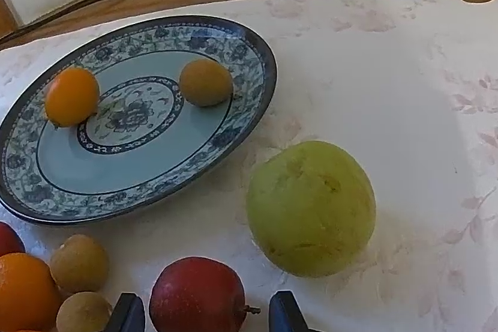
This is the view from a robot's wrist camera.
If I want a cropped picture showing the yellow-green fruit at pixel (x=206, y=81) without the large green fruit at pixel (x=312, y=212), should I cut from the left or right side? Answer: right
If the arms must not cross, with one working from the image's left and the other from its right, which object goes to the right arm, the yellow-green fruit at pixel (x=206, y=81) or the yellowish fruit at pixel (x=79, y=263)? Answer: the yellow-green fruit
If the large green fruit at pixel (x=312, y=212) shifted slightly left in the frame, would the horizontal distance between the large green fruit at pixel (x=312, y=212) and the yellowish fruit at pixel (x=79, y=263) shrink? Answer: yes
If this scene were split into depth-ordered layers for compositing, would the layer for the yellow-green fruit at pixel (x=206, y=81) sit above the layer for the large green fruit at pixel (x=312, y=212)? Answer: no
